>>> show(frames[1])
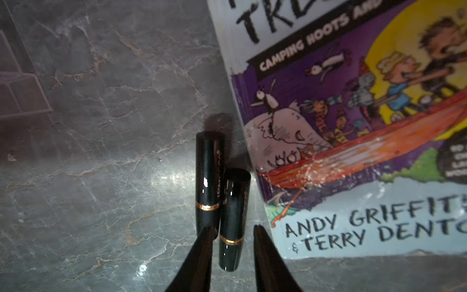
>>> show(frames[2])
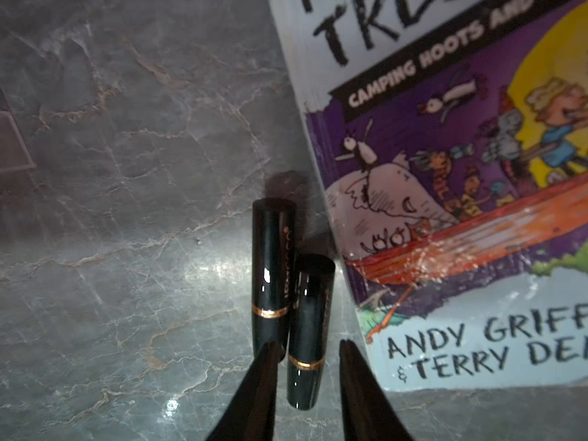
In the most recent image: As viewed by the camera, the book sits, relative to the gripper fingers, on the right.
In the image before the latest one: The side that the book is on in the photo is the right.
